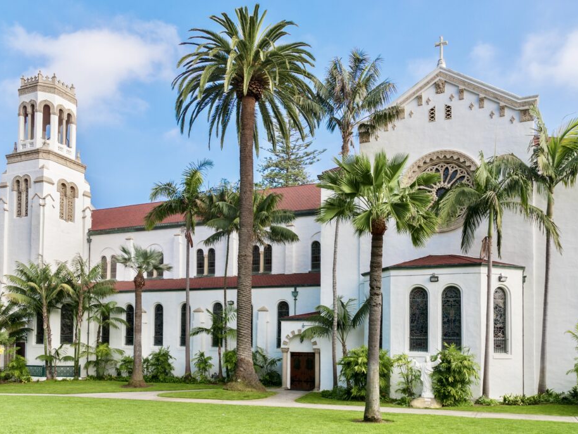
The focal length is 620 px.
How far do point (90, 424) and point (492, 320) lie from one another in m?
15.4

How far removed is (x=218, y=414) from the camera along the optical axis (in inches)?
787

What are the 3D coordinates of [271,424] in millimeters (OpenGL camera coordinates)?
(-497, -5808, -17439)

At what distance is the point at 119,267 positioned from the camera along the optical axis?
45.4 meters

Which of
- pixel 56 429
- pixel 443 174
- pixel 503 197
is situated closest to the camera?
pixel 56 429

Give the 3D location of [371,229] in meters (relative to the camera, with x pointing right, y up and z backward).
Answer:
(2.49, -0.36, -18.76)

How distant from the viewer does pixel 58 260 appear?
4490 centimetres

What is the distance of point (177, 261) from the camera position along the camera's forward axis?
42778 mm

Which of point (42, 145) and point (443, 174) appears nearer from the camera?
point (443, 174)

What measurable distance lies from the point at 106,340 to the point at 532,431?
3196cm

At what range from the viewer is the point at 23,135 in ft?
152

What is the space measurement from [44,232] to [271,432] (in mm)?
33233

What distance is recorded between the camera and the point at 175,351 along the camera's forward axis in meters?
38.8

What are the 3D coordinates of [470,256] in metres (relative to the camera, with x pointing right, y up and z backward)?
(8.13, -1.76, -27.77)

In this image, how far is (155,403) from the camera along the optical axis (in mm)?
23565

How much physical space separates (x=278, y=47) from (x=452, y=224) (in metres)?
11.4

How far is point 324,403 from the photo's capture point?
24.7m

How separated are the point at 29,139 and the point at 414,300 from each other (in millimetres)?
32968

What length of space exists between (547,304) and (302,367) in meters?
12.1

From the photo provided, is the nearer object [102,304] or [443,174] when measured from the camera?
[443,174]

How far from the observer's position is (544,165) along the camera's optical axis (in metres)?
24.5

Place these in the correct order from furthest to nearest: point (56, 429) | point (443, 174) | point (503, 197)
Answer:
point (443, 174) > point (503, 197) > point (56, 429)

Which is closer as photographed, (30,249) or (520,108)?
(520,108)
